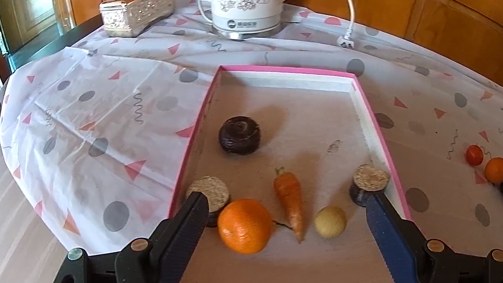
Relative to the tissue box located at (130, 10), is the camera's pointing error a rightward one? Answer: yes
To describe the tissue box located at (130, 10) compared to the dark round fruit located at (238, 136) in real life, which word is inaccurate, smaller or bigger? Answer: smaller
Should I tell someone to clear more table space for the tissue box located at (130, 10) than for the dark round fruit located at (238, 136)? Answer: yes
